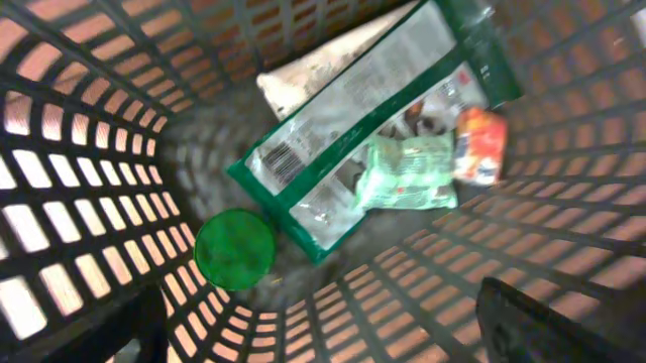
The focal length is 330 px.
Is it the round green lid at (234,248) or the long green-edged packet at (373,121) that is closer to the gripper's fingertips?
round green lid
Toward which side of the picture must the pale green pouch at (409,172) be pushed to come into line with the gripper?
left
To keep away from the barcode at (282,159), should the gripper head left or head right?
right
